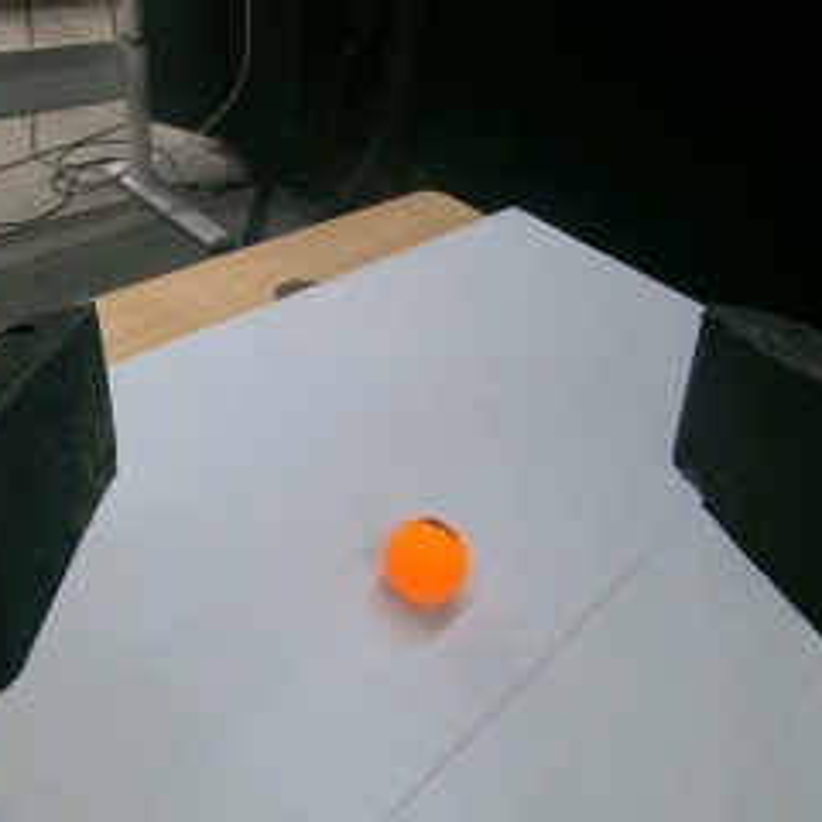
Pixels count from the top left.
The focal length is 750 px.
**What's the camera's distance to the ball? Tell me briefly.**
The ball lies at roughly 337mm from the camera.

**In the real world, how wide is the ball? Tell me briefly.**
The real-world width of the ball is close to 38mm.

